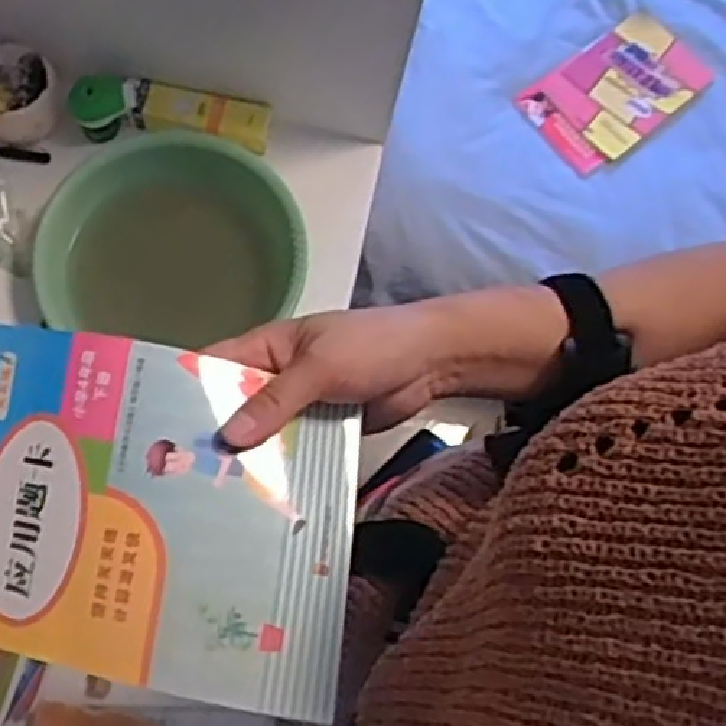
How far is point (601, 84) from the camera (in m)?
1.470
